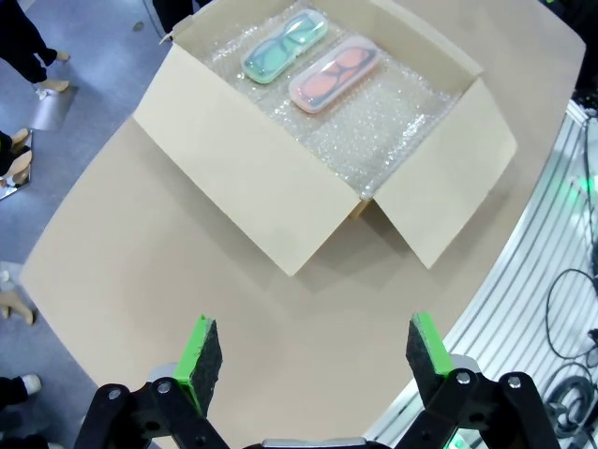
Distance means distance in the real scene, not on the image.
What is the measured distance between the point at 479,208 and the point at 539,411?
44.3 cm

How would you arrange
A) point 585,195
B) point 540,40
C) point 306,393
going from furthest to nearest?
1. point 585,195
2. point 540,40
3. point 306,393

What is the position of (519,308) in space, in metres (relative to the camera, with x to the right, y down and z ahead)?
(0.439, 0.166, 0.562)

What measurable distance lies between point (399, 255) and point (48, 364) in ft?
5.844

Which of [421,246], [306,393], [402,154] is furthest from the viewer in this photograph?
[402,154]

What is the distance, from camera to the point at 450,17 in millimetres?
530

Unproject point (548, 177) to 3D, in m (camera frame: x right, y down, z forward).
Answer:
(0.557, -0.107, 0.609)

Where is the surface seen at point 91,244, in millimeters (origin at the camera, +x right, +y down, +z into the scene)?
(-328, 30, 468)

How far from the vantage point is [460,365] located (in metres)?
0.103

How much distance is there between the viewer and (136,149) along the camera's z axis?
495mm

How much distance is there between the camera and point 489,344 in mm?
550

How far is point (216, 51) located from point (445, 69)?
364mm

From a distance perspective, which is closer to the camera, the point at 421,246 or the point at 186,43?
the point at 421,246

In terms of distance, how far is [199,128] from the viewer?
41.6 cm

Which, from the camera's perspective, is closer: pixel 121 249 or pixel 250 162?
pixel 250 162

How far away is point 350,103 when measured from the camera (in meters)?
0.489

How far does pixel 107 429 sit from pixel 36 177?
6.599 feet

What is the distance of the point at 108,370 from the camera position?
1.409 feet

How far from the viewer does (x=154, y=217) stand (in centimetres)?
47.2

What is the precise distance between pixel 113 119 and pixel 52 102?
0.577 metres

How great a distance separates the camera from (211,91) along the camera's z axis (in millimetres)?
402

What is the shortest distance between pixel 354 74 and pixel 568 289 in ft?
2.068

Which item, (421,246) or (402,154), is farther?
(402,154)
